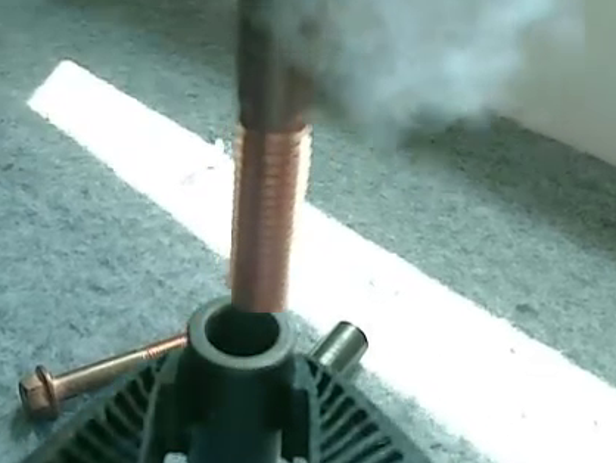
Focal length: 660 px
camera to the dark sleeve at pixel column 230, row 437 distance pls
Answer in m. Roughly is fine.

0.12

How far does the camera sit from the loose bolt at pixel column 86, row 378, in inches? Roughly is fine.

10

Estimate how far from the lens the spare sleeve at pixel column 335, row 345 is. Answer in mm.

270

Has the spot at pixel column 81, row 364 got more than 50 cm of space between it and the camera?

No.

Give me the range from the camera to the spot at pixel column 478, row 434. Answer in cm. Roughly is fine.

27

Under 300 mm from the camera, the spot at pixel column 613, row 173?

No.

